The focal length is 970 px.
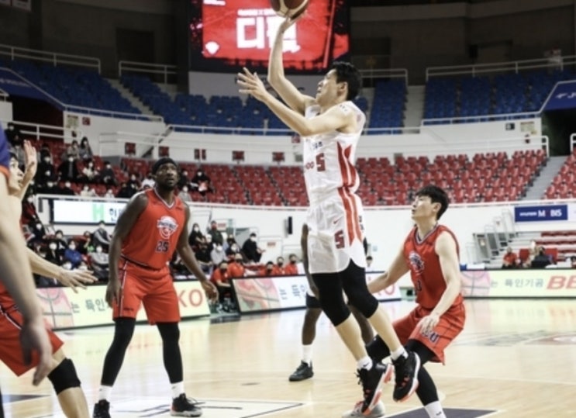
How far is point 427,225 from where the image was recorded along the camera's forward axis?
22.5 ft

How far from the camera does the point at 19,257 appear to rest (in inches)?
117

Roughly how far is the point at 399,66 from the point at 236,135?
937 cm

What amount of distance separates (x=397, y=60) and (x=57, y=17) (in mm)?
14420

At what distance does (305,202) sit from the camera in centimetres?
3303

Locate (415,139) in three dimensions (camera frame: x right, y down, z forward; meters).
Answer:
(4.81, -2.64, 36.62)

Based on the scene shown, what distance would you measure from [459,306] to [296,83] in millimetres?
31930

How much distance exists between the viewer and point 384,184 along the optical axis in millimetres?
34375

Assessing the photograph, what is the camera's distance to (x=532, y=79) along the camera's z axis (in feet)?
125

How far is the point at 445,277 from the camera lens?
6.54 metres

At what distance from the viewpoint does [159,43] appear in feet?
128

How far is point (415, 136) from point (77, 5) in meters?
13.7

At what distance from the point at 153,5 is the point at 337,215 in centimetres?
3327

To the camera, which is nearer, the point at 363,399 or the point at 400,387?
the point at 400,387

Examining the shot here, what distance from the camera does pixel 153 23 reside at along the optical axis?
127ft

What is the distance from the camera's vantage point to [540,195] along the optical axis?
32750mm

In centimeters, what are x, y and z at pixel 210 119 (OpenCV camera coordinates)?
(-290, -333, 3619)

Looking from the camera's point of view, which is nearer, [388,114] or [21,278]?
[21,278]

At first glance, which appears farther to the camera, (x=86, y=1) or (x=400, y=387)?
(x=86, y=1)

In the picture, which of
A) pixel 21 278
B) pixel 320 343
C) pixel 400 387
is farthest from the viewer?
pixel 320 343

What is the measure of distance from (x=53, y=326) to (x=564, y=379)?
10897 millimetres

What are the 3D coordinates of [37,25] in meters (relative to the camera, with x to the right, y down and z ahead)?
(-9.06, -6.65, 35.03)

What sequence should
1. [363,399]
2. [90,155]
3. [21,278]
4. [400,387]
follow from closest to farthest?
[21,278] < [400,387] < [363,399] < [90,155]
